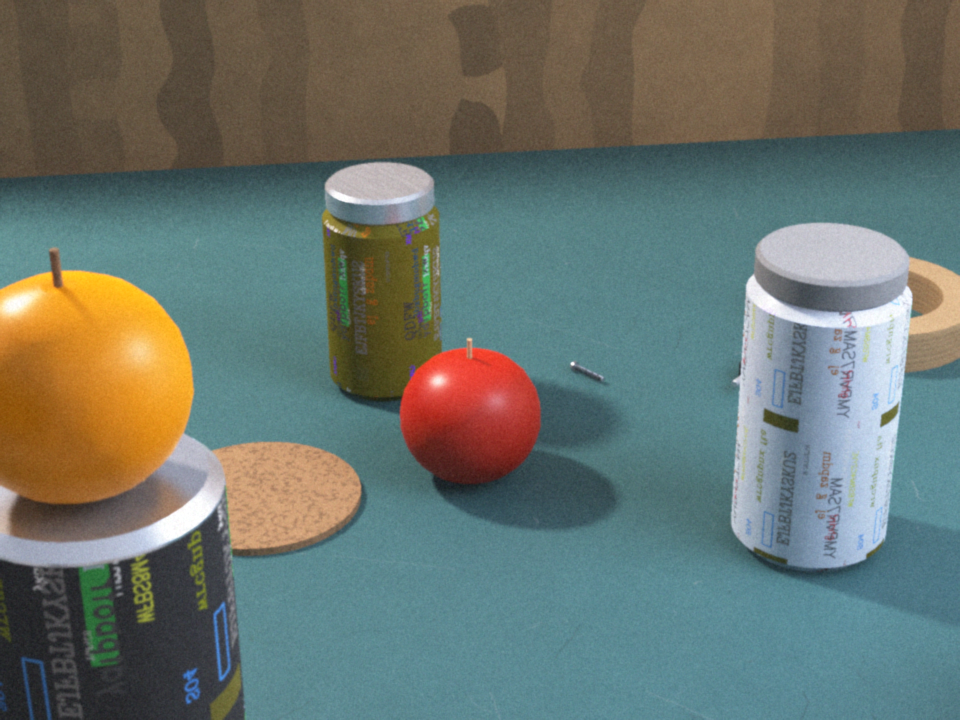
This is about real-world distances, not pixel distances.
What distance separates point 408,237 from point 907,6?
550 mm

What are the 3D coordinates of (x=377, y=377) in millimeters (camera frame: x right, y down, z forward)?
(-56, 9, 976)

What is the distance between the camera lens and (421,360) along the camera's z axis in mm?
980

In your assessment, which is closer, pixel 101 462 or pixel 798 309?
pixel 101 462

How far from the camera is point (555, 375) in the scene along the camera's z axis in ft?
3.331

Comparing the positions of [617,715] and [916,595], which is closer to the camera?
[617,715]

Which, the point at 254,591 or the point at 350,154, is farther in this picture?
the point at 350,154

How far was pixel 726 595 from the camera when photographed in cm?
82.2

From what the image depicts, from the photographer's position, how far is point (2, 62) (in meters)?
1.255

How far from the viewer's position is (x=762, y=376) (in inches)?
31.61

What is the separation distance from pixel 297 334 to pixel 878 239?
38.7 centimetres

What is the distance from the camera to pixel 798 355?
2.575ft

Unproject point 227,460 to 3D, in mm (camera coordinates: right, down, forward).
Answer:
(-130, 52, 926)

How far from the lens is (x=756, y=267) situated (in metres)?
0.798

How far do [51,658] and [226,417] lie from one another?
19.78 inches

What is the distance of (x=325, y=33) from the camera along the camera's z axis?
1274mm

